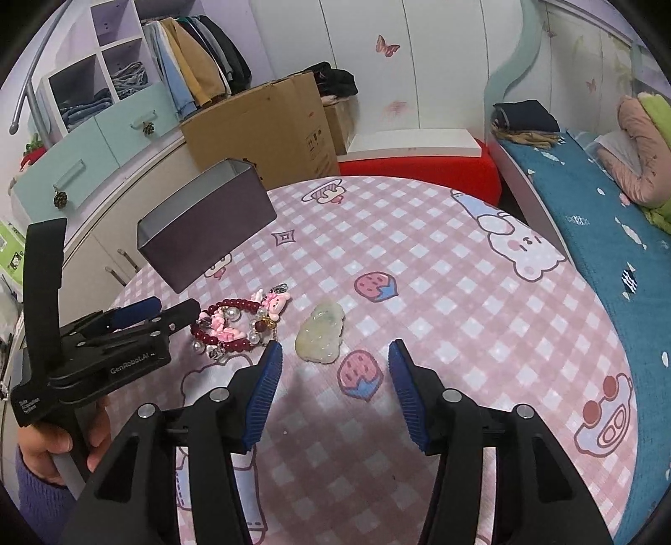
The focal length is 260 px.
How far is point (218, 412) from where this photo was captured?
6.7 centimetres

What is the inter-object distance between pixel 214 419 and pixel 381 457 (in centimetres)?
9.3

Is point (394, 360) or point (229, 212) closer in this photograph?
point (394, 360)

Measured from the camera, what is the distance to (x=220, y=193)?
220 mm

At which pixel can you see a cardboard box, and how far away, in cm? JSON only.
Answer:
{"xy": [269, 125], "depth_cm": 66.9}

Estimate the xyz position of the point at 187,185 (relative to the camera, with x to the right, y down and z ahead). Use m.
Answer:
(-0.184, -0.117, 0.266)

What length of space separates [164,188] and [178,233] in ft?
2.41

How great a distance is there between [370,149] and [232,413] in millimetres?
1220

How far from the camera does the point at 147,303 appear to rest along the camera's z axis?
0.20 metres

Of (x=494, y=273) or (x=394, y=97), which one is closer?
(x=494, y=273)

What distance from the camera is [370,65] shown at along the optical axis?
96.6 cm

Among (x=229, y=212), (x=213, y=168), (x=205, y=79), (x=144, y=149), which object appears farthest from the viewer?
(x=205, y=79)

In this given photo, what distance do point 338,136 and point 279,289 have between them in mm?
1074

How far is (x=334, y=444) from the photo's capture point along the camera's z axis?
12.2cm

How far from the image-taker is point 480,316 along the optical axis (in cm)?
14.9

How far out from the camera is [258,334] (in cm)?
18.0

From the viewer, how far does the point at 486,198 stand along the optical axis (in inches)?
41.88

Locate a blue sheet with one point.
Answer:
[608, 218]

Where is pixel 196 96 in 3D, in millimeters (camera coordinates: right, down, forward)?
(-565, -739, 727)
